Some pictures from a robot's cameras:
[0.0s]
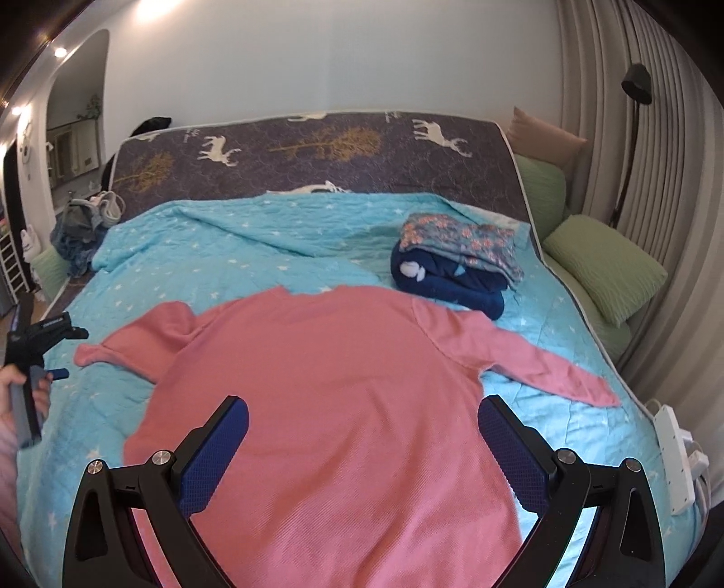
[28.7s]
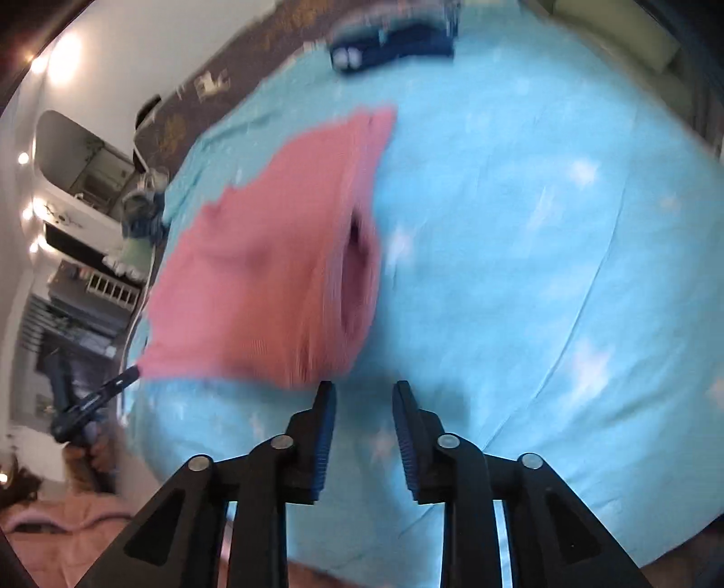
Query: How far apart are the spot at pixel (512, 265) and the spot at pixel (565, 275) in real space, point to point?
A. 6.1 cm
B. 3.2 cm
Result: B.
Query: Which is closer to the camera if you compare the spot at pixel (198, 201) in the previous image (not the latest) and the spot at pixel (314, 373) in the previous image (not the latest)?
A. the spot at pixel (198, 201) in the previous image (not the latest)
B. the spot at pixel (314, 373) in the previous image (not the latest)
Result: B.
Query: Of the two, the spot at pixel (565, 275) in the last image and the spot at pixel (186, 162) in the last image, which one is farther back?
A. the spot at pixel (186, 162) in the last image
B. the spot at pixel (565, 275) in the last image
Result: A.
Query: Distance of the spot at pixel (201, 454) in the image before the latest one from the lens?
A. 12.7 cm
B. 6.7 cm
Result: B.
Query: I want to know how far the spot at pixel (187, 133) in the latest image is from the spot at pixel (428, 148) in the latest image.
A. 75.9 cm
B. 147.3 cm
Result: B.
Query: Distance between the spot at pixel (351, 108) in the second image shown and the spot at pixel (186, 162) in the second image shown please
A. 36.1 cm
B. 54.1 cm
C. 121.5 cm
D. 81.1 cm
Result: C.
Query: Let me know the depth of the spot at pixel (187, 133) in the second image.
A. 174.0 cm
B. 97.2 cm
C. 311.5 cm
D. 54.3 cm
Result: B.
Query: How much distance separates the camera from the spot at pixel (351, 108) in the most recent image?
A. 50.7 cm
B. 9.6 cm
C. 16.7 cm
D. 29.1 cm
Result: D.
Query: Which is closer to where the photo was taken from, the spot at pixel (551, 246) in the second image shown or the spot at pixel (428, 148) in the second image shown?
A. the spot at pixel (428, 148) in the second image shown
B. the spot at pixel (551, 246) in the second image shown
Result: B.
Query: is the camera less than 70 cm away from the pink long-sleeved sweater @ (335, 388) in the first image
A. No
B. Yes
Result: B.
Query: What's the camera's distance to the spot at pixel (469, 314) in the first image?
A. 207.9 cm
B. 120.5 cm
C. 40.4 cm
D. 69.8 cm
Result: C.
